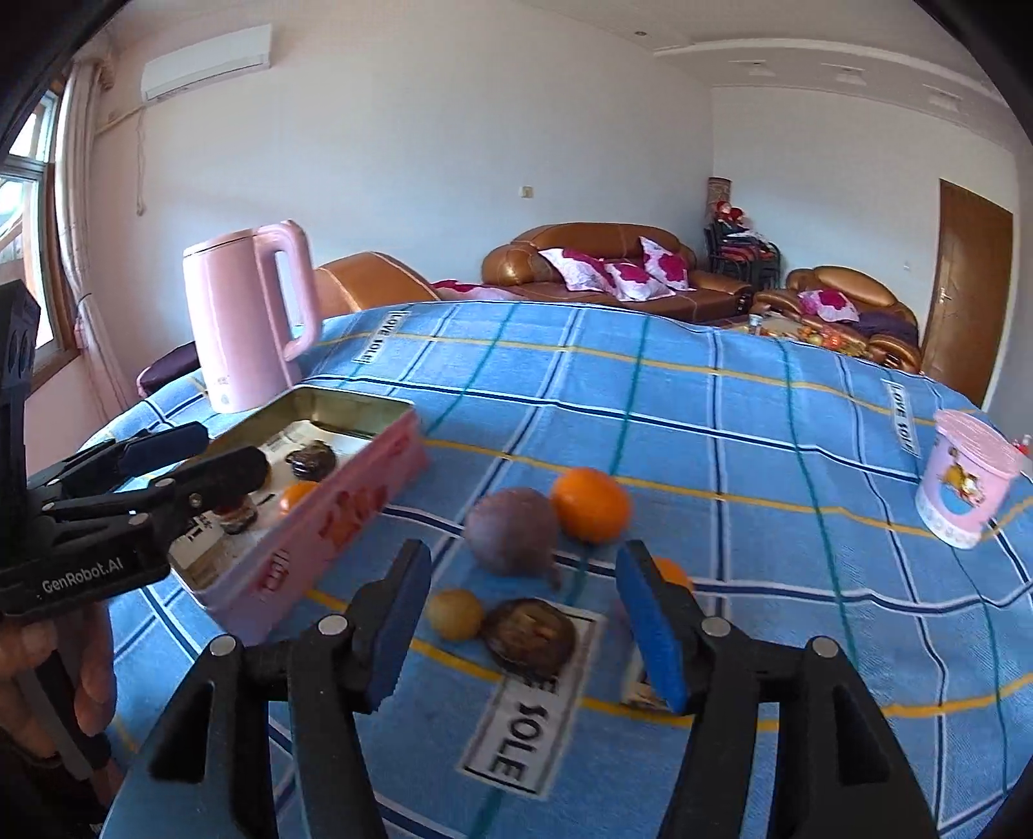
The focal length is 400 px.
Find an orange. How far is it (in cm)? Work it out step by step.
Position in the image: (589, 502)
Edges: (565, 530), (615, 480)
Size in the image = √((615 − 565)² + (530 − 480)²) = 71 px
Real size ≈ 3.9 cm
Depth = focal length × real size / size in the image = 400 × 3.9 / 71 = 22.0 cm
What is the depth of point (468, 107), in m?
1.863
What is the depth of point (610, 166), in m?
2.620
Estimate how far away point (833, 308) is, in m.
2.220
